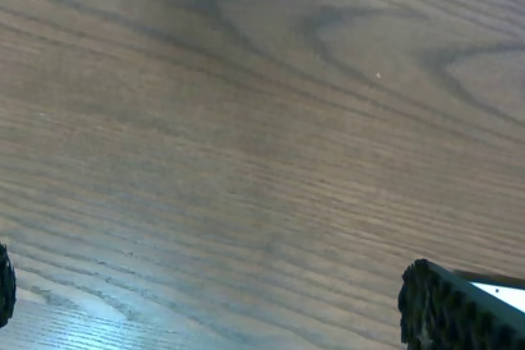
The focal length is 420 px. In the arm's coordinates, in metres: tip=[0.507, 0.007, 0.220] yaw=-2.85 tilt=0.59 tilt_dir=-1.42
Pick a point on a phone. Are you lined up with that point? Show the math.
Phone: pixel (512, 290)
Where the gripper would land: (177, 220)
Error right in the picture: about 0.265 m
Error up in the picture: about -0.053 m
Picture right, in the arm's axes = (cos(yaw), sin(yaw)) = (cos(-2.85), sin(-2.85)) = (-0.958, -0.287)
Picture up, in the arm's axes = (-sin(yaw), cos(yaw)) = (0.287, -0.958)
Move = error right * picture right + error up * picture up = 0.265 * (-0.958, -0.287) + (-0.053) * (0.287, -0.958) = (-0.269, -0.025) m
Goal = tip + move = (0.507, 0.007) + (-0.269, -0.025) = (0.238, -0.018) m
Distance to move = sqrt((-0.269)^2 + (-0.025)^2) = 0.270 m
Lined up (within 0.02 m)? 0.270 >= 0.02, so no
